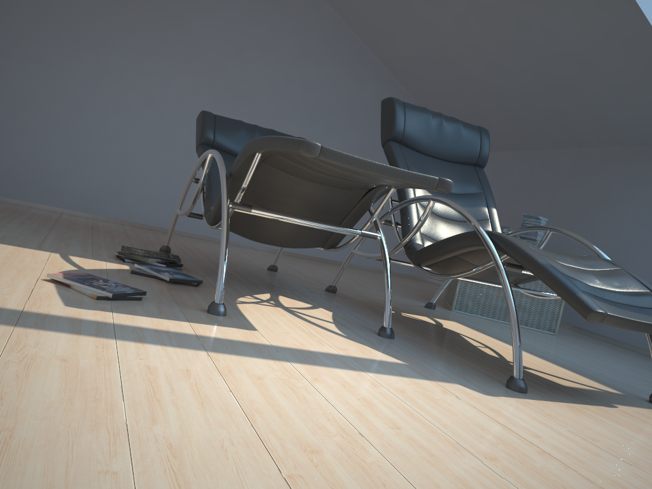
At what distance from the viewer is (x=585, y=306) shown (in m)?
1.90

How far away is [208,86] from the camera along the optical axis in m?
5.22

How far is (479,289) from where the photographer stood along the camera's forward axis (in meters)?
4.00

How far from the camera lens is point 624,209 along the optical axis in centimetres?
431

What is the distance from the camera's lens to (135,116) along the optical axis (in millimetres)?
5021

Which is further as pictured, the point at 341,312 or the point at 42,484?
the point at 341,312

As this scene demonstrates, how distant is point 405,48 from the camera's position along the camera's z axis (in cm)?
532

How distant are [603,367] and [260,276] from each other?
2026mm

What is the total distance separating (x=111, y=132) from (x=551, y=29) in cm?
363

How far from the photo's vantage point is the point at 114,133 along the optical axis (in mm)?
4971

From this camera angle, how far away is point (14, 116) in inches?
184

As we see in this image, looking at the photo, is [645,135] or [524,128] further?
[524,128]

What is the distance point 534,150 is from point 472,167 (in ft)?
6.87

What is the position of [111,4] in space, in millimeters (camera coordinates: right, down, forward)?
(-1839, -2051, 4832)

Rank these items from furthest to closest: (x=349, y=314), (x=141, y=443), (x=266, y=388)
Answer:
(x=349, y=314), (x=266, y=388), (x=141, y=443)

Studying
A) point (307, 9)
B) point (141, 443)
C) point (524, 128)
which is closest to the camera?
point (141, 443)

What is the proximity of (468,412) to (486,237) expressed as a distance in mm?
906

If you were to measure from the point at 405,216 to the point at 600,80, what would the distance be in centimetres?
206

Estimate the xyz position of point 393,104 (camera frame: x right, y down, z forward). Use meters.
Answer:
(0.40, -0.82, 3.33)

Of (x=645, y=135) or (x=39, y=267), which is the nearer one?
(x=39, y=267)

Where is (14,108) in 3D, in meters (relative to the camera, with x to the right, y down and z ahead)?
(-2.57, -1.12, 4.66)

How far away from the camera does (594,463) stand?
4.60 feet

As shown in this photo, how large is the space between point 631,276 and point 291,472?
199 cm
